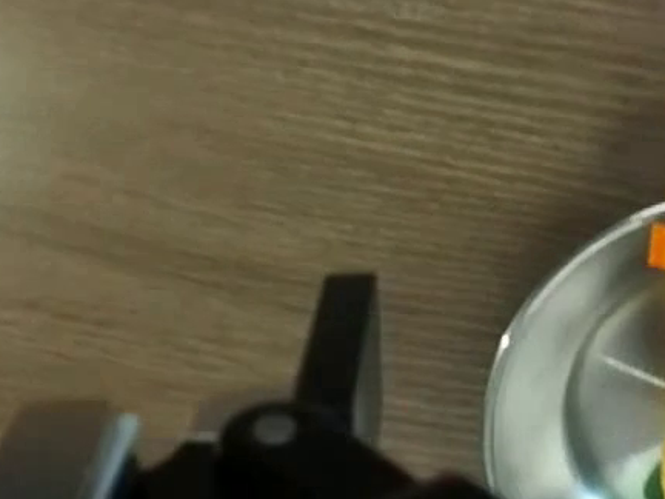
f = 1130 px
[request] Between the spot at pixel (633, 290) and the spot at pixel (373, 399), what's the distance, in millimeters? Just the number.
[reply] 165
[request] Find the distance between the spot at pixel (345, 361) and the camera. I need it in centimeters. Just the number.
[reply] 13.3
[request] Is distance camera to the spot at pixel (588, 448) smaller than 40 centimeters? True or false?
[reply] true
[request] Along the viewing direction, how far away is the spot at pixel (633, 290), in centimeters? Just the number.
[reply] 29.9
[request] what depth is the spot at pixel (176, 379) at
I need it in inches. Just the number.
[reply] 14.0
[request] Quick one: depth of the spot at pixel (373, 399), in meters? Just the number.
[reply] 0.152
